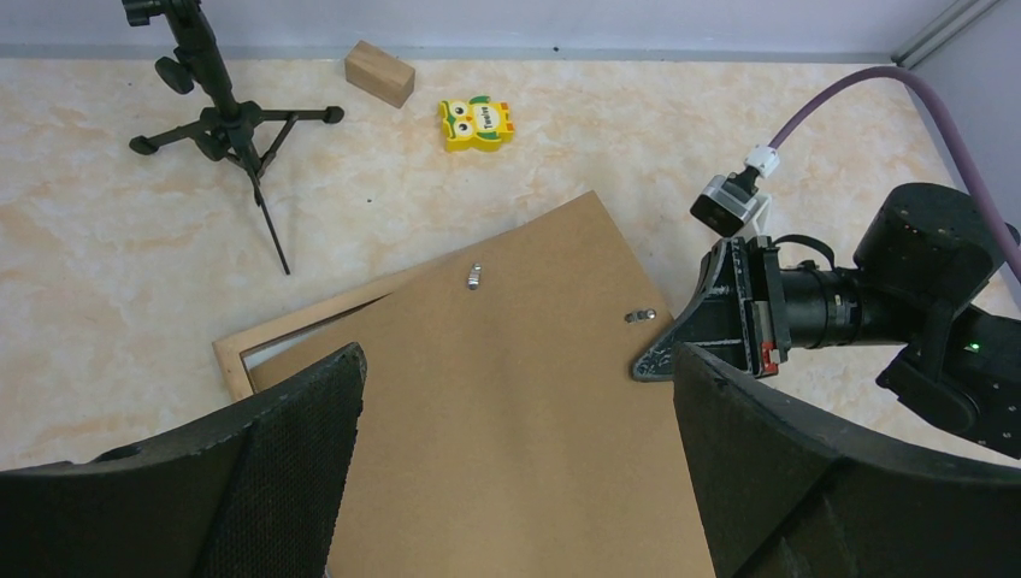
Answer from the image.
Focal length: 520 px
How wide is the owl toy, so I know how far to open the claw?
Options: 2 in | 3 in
3 in
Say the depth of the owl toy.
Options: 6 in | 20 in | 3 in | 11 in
20 in
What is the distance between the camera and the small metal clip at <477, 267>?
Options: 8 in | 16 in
16 in
